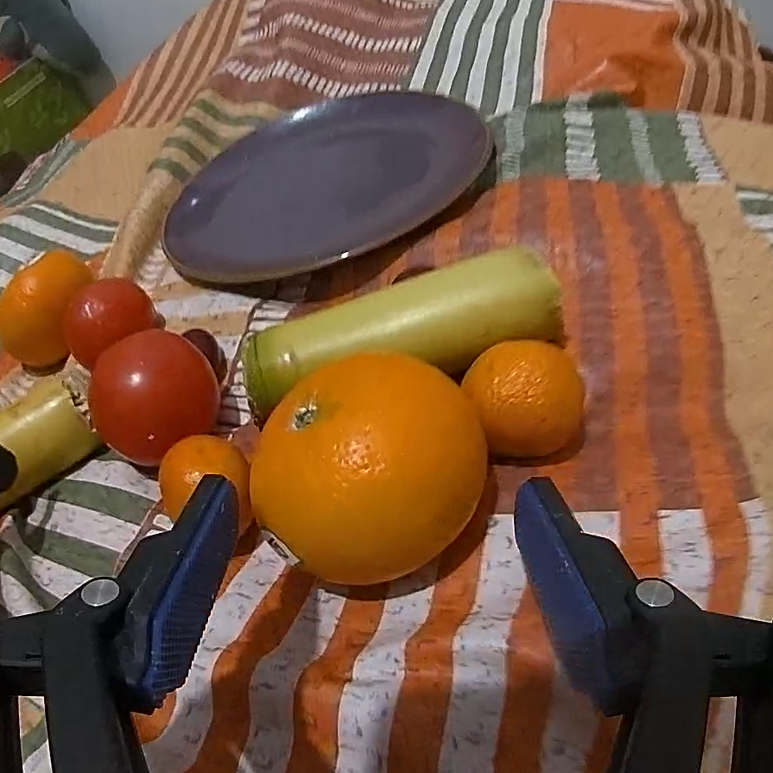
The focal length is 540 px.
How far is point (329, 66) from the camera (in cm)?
39.4
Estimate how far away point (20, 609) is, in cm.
13.4
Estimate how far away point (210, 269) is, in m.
0.25
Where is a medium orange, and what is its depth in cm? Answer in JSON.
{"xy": [523, 396], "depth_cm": 14.4}
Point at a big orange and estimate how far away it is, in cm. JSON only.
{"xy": [368, 468], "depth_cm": 11.7}
